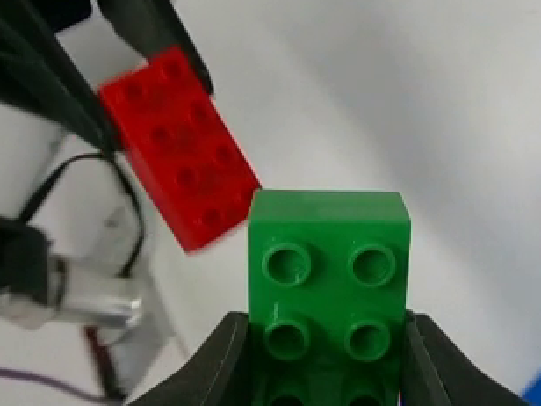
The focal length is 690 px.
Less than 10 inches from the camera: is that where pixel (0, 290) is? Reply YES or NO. NO
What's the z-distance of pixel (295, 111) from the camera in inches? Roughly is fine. 24 inches
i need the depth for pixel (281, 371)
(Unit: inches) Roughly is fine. 5 inches
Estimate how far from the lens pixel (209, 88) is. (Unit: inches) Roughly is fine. 10 inches
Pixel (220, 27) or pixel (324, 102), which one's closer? pixel (324, 102)
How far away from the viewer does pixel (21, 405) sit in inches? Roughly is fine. 33 inches
